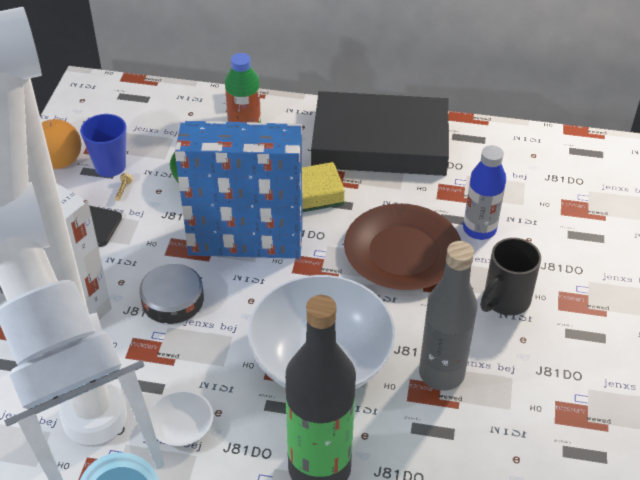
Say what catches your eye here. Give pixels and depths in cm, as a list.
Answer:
- bottle (449, 322): 122.3 cm

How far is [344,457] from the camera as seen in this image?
1.185 metres

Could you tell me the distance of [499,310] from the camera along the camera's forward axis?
1406 mm

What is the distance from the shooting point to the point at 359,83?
6.205ft

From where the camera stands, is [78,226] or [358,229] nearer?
[78,226]

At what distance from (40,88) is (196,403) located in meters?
1.724

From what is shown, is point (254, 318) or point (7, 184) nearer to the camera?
point (7, 184)

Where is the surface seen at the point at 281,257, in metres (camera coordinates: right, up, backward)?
(-0.055, -0.025, -1.476)

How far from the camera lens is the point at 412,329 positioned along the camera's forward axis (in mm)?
1391

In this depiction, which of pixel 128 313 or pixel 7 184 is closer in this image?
pixel 7 184

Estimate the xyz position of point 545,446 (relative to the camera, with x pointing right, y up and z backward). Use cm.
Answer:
(27.6, -25.3, -126.8)

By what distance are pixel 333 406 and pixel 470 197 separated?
1.579 ft

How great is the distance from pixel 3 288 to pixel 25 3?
2.361m

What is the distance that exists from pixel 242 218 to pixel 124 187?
239mm

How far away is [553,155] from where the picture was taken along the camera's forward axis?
1.631m

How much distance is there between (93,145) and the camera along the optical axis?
1.534 meters

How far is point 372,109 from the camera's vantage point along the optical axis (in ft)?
5.388

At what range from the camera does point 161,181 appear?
158.5 cm
